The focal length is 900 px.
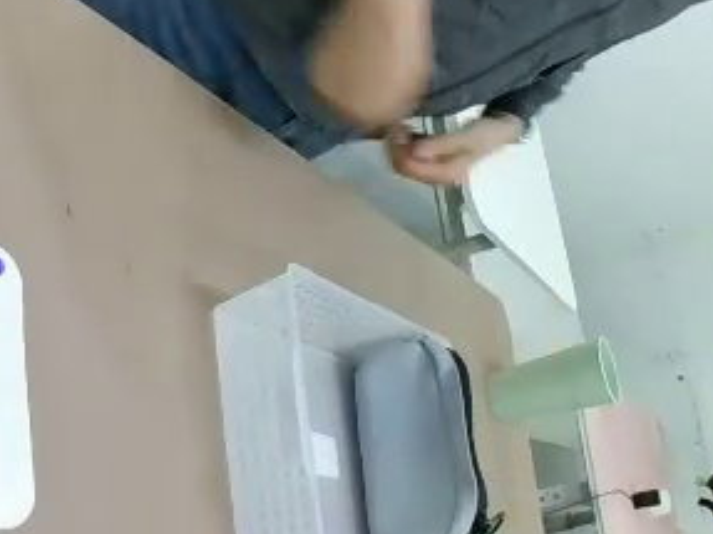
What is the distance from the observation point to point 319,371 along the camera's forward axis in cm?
75.3

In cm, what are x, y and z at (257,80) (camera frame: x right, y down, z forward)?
(-9.3, -17.5, 82.9)

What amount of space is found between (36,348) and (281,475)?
18.5 centimetres

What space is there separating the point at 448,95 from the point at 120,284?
413mm

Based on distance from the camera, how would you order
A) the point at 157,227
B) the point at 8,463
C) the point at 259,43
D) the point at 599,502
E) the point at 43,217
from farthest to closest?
the point at 599,502 → the point at 259,43 → the point at 157,227 → the point at 43,217 → the point at 8,463

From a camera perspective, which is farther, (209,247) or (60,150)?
(209,247)

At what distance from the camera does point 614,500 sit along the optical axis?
2.020 metres

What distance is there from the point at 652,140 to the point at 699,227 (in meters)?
0.646

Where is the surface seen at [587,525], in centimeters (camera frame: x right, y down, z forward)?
(55.7, 61.7, 205.7)

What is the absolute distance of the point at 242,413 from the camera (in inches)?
24.02

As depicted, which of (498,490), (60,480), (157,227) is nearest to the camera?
(60,480)

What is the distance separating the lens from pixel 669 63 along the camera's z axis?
8.787 ft

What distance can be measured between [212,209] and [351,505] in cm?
27.1

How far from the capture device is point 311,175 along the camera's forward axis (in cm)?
86.0

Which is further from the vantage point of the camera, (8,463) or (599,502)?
(599,502)

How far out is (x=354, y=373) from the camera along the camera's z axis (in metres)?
0.798

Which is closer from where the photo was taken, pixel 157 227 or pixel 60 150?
pixel 60 150

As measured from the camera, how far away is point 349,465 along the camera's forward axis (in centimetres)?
75.2

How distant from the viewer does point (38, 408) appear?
0.469 m

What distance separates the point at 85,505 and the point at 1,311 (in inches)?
5.28

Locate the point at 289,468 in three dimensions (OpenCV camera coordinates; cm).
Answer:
(-4.4, 13.0, 57.4)

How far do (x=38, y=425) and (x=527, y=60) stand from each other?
0.566m

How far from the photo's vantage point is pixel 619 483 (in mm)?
2110
